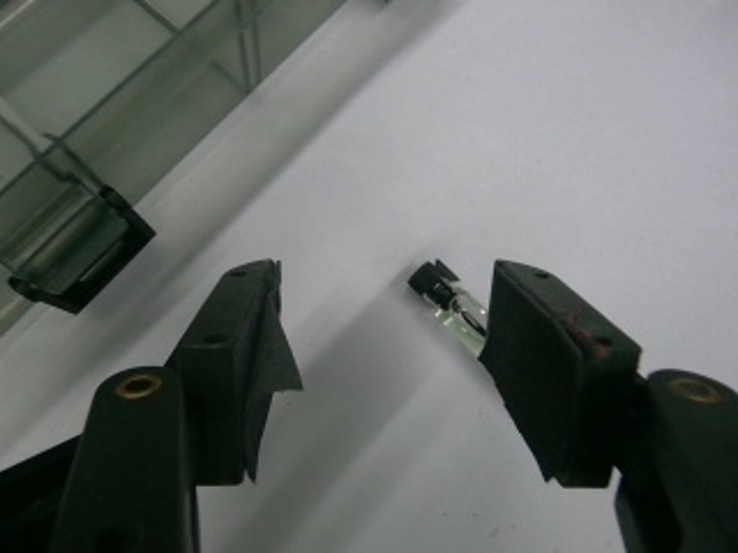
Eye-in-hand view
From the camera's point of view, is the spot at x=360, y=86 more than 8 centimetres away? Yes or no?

Yes

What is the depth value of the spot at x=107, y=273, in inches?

~4.4 inches

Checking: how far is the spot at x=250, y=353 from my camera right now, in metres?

~0.078 metres

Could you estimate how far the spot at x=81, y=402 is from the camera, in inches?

~4.5 inches

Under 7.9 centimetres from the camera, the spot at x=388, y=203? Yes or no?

No

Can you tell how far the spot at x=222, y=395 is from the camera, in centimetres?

~6.8 centimetres

